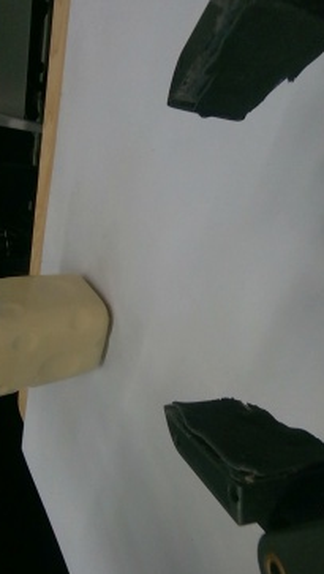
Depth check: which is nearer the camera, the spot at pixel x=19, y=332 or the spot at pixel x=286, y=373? the spot at pixel x=286, y=373
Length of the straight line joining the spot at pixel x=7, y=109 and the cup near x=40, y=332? about 154.6 centimetres
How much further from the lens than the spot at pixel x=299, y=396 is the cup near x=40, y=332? about 9.7 centimetres
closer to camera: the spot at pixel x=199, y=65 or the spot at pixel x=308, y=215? the spot at pixel x=199, y=65
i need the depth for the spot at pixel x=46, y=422 about 50.2 centimetres
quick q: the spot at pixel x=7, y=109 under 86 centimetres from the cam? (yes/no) no
